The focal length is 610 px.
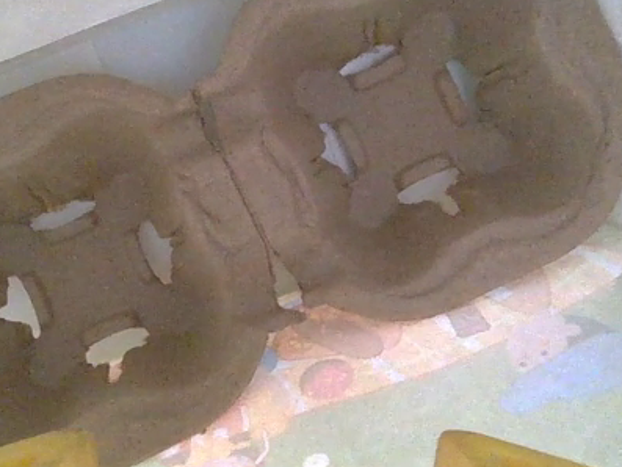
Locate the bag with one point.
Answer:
(433, 394)

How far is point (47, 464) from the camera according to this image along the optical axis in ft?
0.248

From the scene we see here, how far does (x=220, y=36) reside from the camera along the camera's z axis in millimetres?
207

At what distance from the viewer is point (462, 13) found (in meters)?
0.215

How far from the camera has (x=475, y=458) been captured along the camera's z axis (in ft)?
0.269

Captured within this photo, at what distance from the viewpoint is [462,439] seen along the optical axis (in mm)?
88

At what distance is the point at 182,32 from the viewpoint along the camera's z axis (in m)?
0.205

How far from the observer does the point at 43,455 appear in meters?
0.079

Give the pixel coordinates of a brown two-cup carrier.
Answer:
[229, 221]

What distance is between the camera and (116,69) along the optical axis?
0.204 metres
